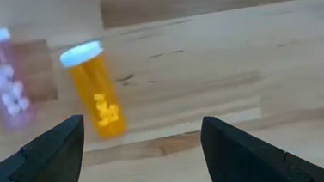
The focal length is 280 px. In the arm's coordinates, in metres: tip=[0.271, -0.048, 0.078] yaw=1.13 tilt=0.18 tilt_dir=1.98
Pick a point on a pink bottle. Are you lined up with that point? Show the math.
Pink bottle: pixel (3, 82)
Going straight down, the gripper lands at: (120, 78)
Error right in the image ≈ -0.081 m
Error up in the image ≈ 0.001 m
Image right, in the arm's axes = (cos(yaw), sin(yaw)) = (cos(1.13), sin(1.13)) = (0.427, 0.904)
Image up, in the arm's axes = (-sin(yaw), cos(yaw)) = (-0.904, 0.427)
Move = error right · image right + error up · image up = -0.081 · (0.427, 0.904) + 0.001 · (-0.904, 0.427) = (-0.035, -0.073) m
Goal = tip + move = (0.271, -0.048) + (-0.035, -0.073) = (0.236, -0.121) m
Length of the move = √((-0.035)² + (-0.073)²) = 0.081 m
Lined up (within 0.02 m)? 0.081 ≥ 0.02, so no
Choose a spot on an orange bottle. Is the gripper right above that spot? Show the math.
Orange bottle: pixel (95, 89)
Going straight down, the gripper lands at: (120, 78)
Error right in the image ≈ -0.018 m
Error up in the image ≈ -0.005 m
Image right, in the arm's axes = (cos(yaw), sin(yaw)) = (cos(1.13), sin(1.13)) = (0.427, 0.904)
Image up, in the arm's axes = (-sin(yaw), cos(yaw)) = (-0.904, 0.427)
Move = error right · image right + error up · image up = -0.018 · (0.427, 0.904) + (-0.005) · (-0.904, 0.427) = (-0.003, -0.018) m
Goal = tip + move = (0.271, -0.048) + (-0.003, -0.018) = (0.268, -0.066) m
Length of the move = √((-0.003)² + (-0.018)²) = 0.018 m
Lined up (within 0.02 m)? 0.018 < 0.02, so yes
